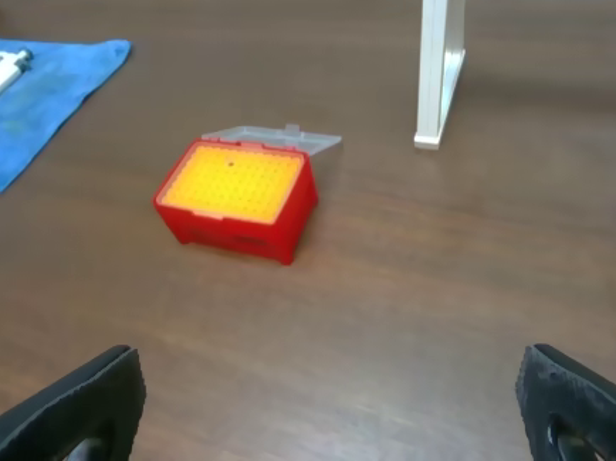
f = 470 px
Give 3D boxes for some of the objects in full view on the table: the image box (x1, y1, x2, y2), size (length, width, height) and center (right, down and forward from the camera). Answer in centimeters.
- red pipette tip box: [153, 139, 318, 265]; [12.2, 9.0, 5.9]; [-5.9, -2.5, 42.9] cm

